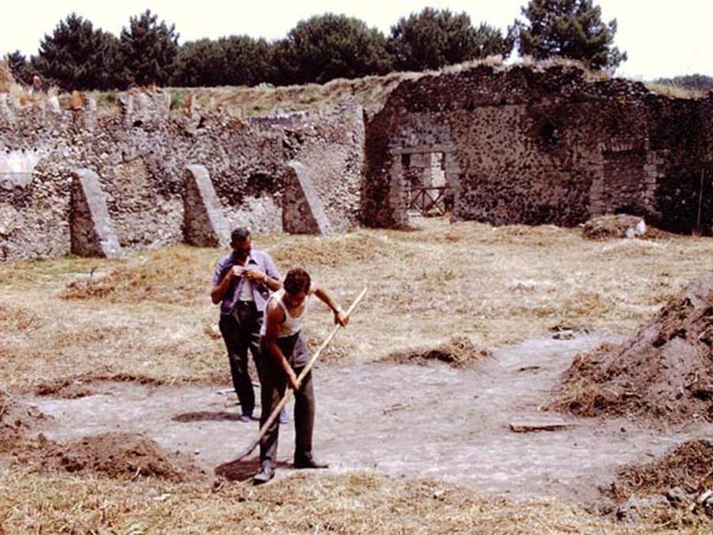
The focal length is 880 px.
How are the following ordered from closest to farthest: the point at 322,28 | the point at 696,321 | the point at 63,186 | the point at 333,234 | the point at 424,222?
the point at 696,321 < the point at 63,186 < the point at 333,234 < the point at 424,222 < the point at 322,28

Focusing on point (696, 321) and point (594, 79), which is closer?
point (696, 321)

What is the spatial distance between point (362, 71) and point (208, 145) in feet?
97.8

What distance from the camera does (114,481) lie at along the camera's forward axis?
5.63 m

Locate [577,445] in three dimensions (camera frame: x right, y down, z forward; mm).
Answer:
(1612, 1298, 6440)

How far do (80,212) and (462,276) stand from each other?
27.8 ft

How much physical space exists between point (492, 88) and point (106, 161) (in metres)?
11.3

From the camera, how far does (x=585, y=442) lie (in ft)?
21.3

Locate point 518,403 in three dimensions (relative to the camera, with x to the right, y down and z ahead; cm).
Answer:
(144, 120, 783)

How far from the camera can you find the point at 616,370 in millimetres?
7737

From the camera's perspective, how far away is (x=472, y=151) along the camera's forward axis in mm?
25386

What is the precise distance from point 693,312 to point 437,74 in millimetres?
18943

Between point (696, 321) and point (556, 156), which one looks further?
point (556, 156)

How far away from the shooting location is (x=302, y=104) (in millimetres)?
32117

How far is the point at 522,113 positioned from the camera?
80.9 feet

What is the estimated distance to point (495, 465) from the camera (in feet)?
19.7

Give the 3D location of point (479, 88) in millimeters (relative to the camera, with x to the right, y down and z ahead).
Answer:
(3508, -5116, 25197)

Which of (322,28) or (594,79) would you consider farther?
(322,28)

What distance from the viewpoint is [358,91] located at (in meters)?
29.7

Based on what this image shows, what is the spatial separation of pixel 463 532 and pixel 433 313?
24.1 ft

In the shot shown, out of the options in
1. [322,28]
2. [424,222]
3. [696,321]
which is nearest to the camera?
[696,321]

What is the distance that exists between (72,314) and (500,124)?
52.3ft

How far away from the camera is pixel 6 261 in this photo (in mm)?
17264
